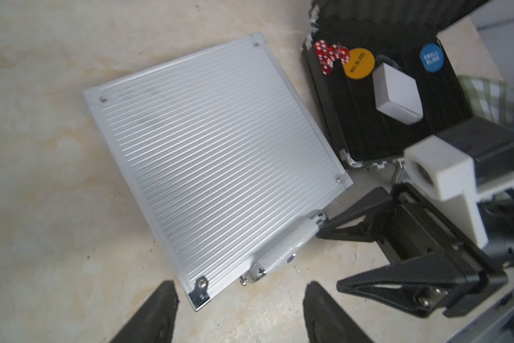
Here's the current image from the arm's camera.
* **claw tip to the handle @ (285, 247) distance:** 3.9 inches
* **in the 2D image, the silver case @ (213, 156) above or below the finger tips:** above
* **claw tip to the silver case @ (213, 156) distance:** 4.7 inches
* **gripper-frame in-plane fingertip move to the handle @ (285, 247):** 1.8 inches right, then 1.9 inches down
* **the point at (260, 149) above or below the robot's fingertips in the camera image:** above
